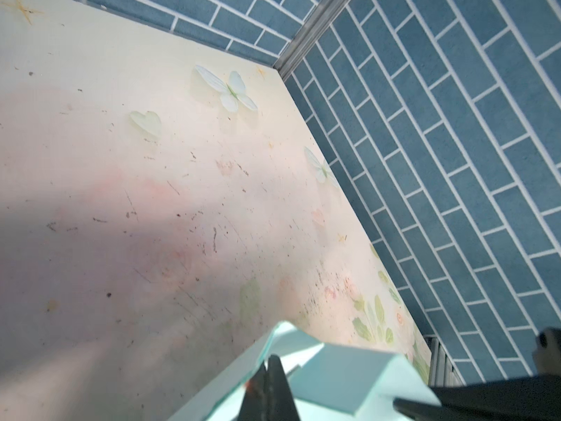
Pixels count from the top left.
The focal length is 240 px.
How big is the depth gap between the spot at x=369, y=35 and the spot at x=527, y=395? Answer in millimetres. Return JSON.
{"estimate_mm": 419}
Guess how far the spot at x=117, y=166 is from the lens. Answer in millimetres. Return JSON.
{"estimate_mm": 223}
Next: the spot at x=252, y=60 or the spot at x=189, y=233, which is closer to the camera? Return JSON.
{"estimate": "spot at x=189, y=233"}
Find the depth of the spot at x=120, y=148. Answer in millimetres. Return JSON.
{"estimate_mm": 234}
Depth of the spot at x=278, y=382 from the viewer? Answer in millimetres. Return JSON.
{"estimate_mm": 73}
